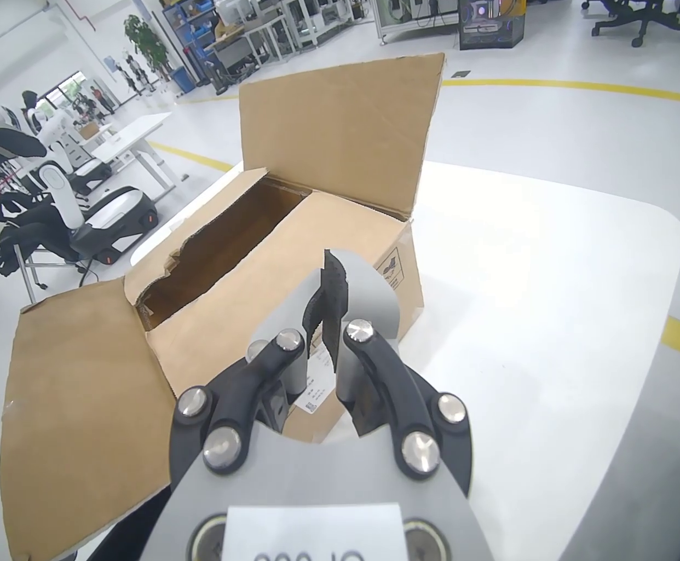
[request] Tell me which of pixel <171, 80> and the box at <338, 154> is more distant from the lens. Tell me briefly.
[reply] Pixel <171, 80> is further.
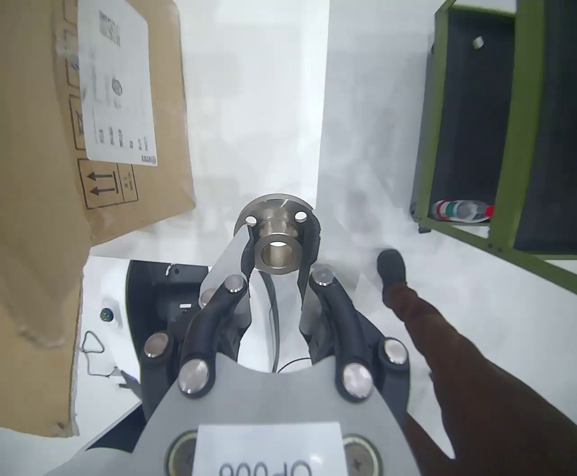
[request] Tell me which of pixel <288, 362> and the flanged bushing at <275, 212> is more distant from the lens. Tell me briefly.
[reply] Pixel <288, 362> is further.
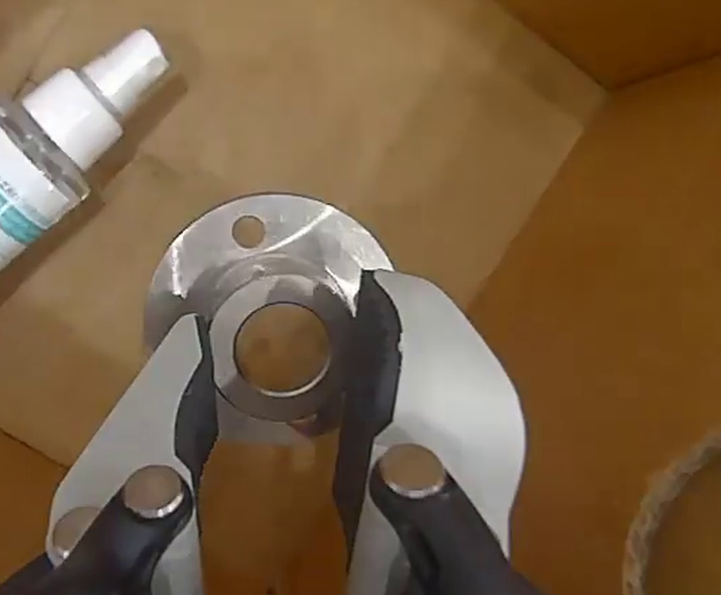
[request] Tell me which of the metal flange at <313, 241> and pixel <41, 260> is more distant from the lens. Tell me briefly.
[reply] Pixel <41, 260> is further.
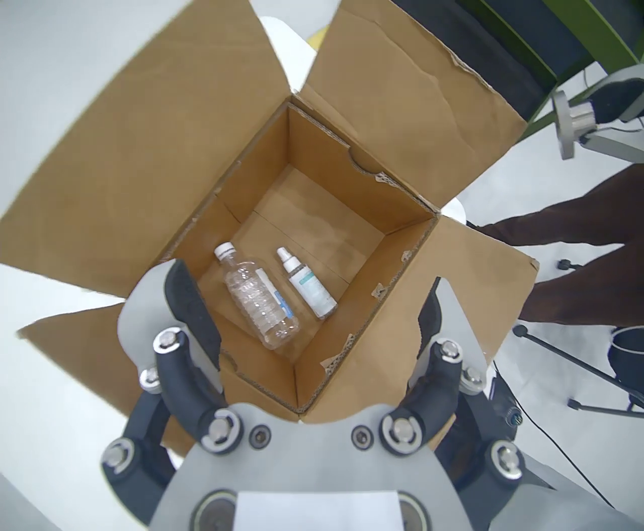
[request] Tell me which of pixel <56, 206> and pixel <327, 344> is more distant from the lens. Tell me briefly.
[reply] Pixel <327, 344> is further.
